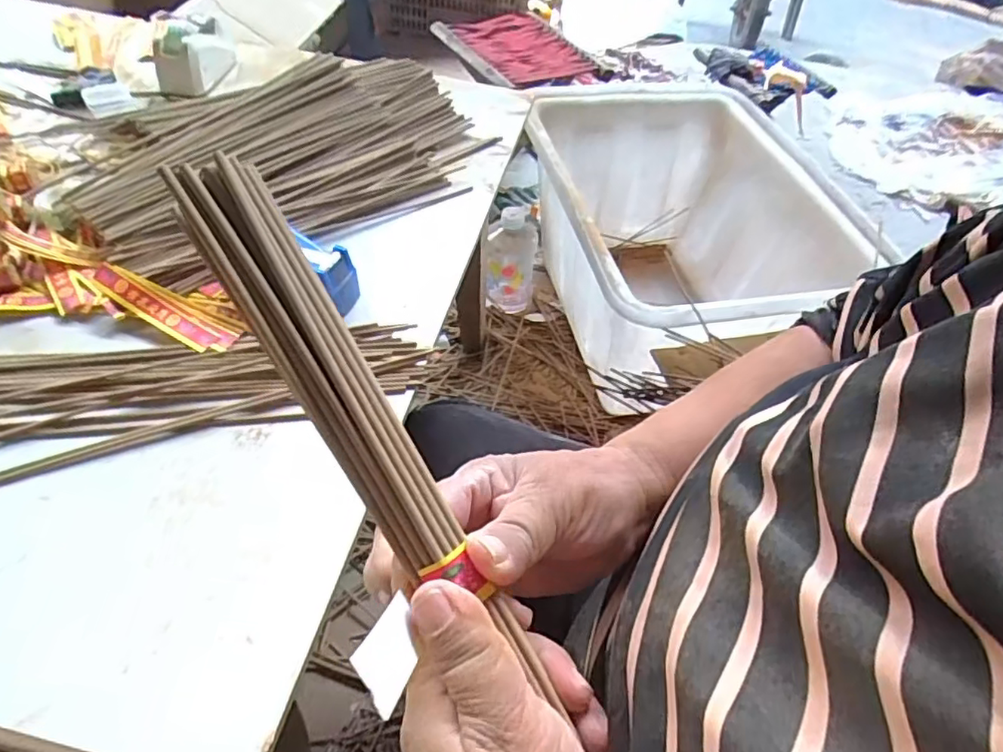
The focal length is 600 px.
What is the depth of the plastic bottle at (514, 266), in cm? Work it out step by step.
Edges: (512, 206), (510, 314)
Real size ≈ 20.0 cm
Size in the image = sqrt((512 - 510)^2 + (314 - 206)^2) = 108 px
Depth = focal length * real size / size in the image = 600 * 20.0 / 108 = 111.1 cm
